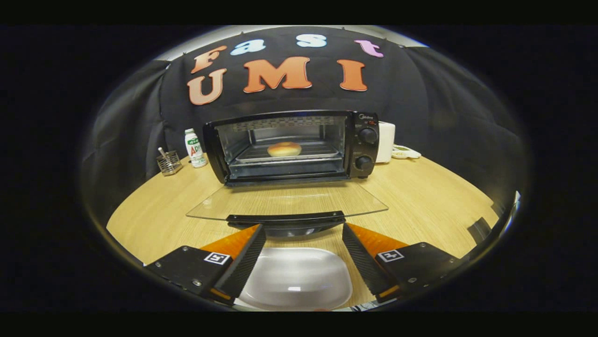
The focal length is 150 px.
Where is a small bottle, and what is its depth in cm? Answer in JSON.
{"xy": [192, 142], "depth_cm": 47.8}
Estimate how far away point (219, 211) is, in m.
0.27
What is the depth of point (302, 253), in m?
0.18
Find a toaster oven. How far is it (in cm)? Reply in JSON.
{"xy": [306, 145], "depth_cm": 41.5}
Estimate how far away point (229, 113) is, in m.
0.83
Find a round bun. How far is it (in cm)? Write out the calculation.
Pixel: (283, 149)
Edges: (267, 150), (301, 148)
Span in the image = √((301 - 267)² + (150 - 148)²) = 34 px
Actual span ≈ 8.1 cm
Depth = focal length × actual span / span in the image = 150 × 8.1 / 34 = 35.7 cm
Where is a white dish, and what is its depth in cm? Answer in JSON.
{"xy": [300, 280], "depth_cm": 13.5}
